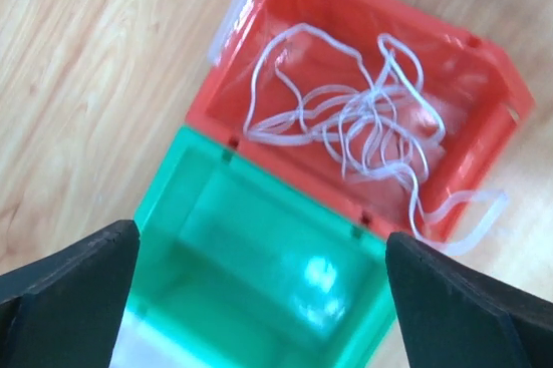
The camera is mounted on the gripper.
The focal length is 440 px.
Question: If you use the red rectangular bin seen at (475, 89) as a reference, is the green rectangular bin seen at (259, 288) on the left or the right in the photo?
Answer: Left.

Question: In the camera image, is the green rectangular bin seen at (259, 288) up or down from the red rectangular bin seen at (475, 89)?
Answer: Down.

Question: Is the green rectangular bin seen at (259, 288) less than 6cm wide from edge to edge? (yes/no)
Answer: No.

